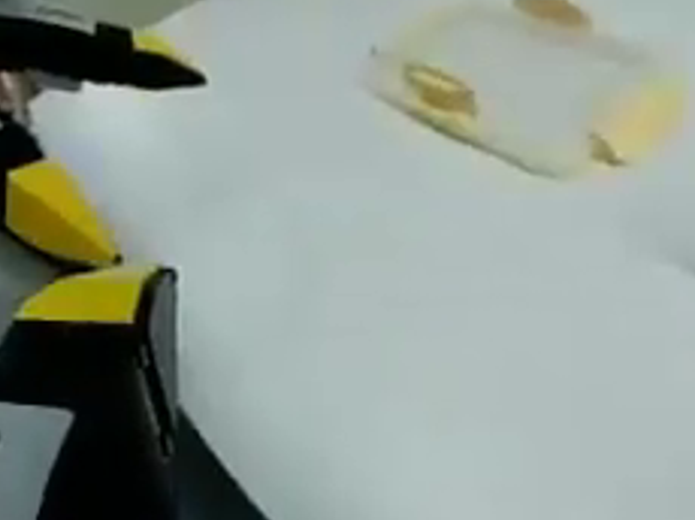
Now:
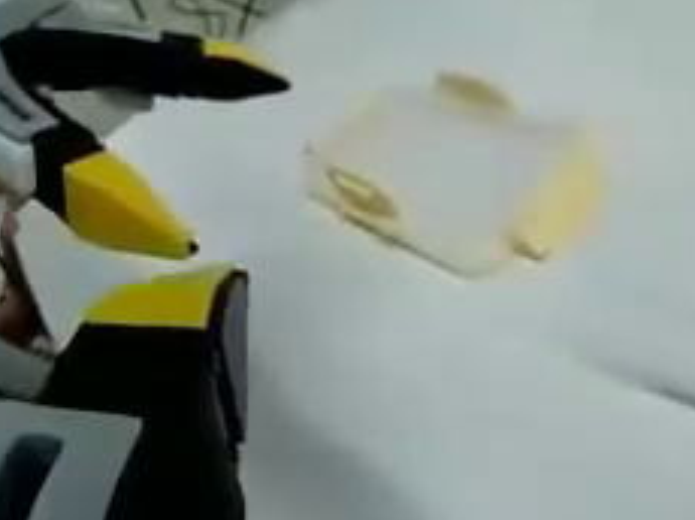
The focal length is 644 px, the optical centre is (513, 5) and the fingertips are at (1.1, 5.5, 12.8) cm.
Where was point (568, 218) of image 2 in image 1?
[647, 132]
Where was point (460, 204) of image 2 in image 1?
[538, 109]
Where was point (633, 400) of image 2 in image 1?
out of view
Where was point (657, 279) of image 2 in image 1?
out of view
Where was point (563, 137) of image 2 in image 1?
[641, 62]
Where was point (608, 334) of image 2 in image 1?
[687, 236]
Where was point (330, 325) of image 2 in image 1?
[398, 206]
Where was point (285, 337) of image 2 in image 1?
[348, 214]
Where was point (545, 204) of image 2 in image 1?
[624, 118]
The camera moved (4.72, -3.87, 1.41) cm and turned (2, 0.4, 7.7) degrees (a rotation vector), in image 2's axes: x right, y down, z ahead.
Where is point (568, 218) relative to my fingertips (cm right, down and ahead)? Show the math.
Same point in image 1: (647, 132)
Lens distortion: small
Corrected for the turn = (647, 132) rotated by (-2, -0.4, -7.7) degrees = (661, 136)
Parallax in x = 661 - 568 = 93 px
Pixels from centre = 661 - 513 = 148 px
Depth = (focal length * move right - pixels from centre * move ahead) / parallax = (644 * 4.72 - 148 * 1.41) / 93 = (3039.68 - 208.68) / 93 = 2831 / 93 = 30.4 cm
Right of the camera ≈ 2.7 cm
Down from the camera ≈ 10.5 cm
From the fingertips = (right, down, depth) - fingertips = (2.7, 10.5, 30.4) - (1.1, 5.5, 12.8) = (1.6, 5.0, 17.6) cm
If I closed now, would that point be between the fingertips? no
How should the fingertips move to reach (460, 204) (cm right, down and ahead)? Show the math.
Same point in image 1: (538, 109)
Lens distortion: small
Corrected for the turn = (538, 109) rotated by (-2, -0.4, -7.7) degrees = (549, 128)
Parallax in x = 549 - 460 = 89 px
Pixels from centre = 549 - 513 = 36 px
Depth = (focal length * move right - pixels from centre * move ahead) / parallax = (644 * 4.72 - 36 * 1.41) / 89 = (3039.68 - 50.76) / 89 = 2988.92 / 89 = 33.6 cm
Right of the camera ≈ -2.9 cm
Down from the camera ≈ 10.8 cm
From the fingertips = (right, down, depth) - fingertips = (-2.9, 10.8, 33.6) - (1.1, 5.5, 12.8) = (-4.0, 5.3, 20.8) cm
If I closed now, would that point be between the fingertips? no
